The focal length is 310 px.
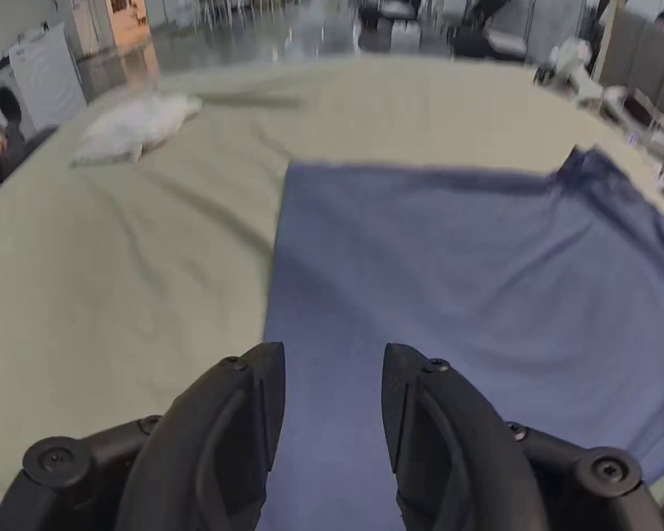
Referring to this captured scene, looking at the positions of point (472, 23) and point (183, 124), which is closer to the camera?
point (183, 124)

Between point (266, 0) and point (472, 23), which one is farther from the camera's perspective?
point (266, 0)

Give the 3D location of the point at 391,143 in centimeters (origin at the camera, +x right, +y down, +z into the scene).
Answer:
(9.7, -19.5, 46.5)

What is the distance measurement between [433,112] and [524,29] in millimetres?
3484

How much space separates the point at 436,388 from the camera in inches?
3.20

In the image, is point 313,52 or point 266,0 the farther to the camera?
point 266,0

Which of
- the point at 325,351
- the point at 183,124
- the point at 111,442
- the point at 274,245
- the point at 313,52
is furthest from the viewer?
the point at 313,52

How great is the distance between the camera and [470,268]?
31.3cm

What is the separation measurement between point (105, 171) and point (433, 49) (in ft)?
10.550

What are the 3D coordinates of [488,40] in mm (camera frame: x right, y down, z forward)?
(1282, -1772, 1817)

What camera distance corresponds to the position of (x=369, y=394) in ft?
0.791

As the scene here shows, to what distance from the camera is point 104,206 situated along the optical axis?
0.399 meters

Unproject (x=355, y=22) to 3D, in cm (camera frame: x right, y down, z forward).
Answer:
(32.1, -338.8, 341.6)

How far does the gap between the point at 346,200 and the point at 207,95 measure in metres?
0.537

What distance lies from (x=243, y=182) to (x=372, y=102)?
13.53 inches

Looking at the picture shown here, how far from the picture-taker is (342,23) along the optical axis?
3.428 m

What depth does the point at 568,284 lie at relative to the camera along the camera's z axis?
0.953ft

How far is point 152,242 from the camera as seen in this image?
35.0 cm

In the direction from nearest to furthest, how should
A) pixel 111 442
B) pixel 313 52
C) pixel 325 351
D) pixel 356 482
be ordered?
pixel 111 442
pixel 356 482
pixel 325 351
pixel 313 52

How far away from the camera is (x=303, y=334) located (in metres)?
0.276

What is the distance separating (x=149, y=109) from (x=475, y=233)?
26.86 inches

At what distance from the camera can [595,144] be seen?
1.597 feet

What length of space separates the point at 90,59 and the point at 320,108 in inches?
278.51
